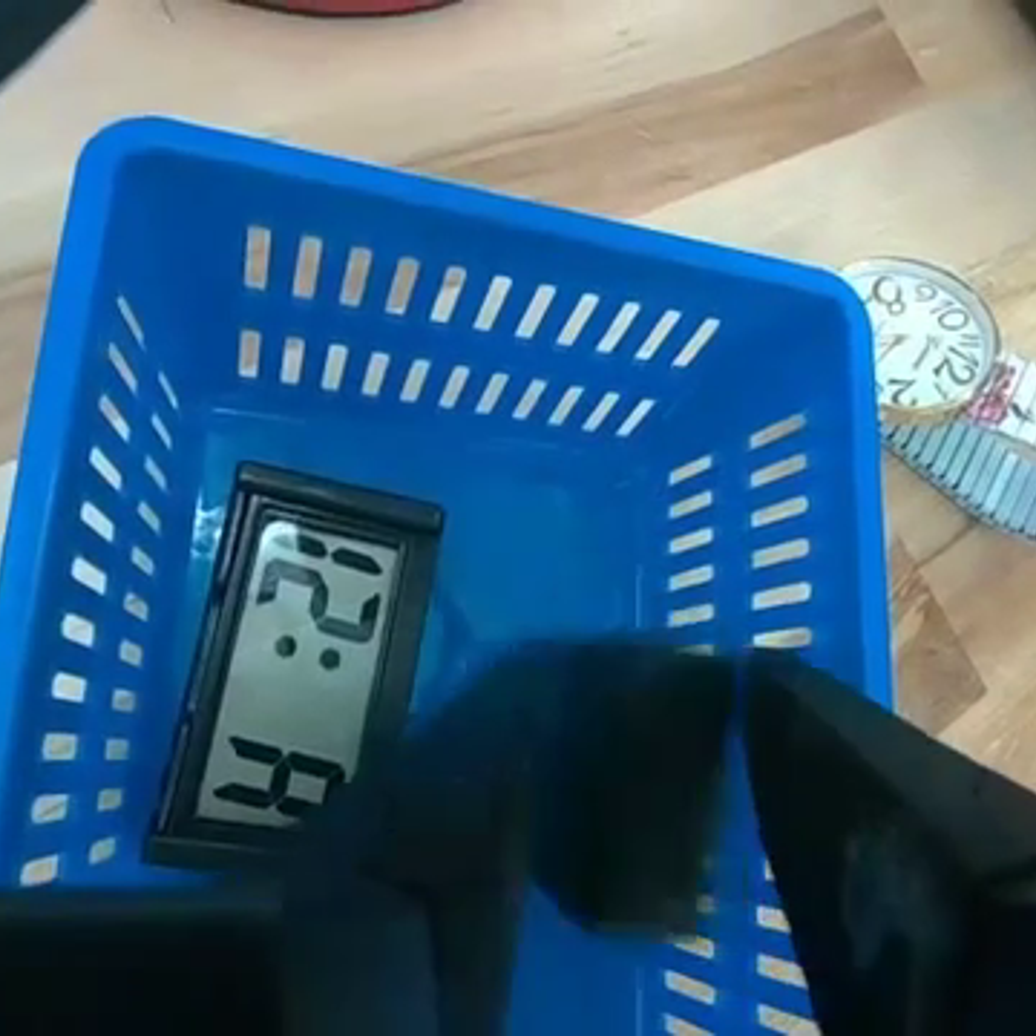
**Question:** need width of the black digital clock
**Answer:** 32 mm.

**Question:** How far into the scene is the blue bin, counting from the camera?
**Answer:** 152 mm.

**Question:** Estimate the physical length of the black digital clock from the picture.
**Answer:** 55 mm.

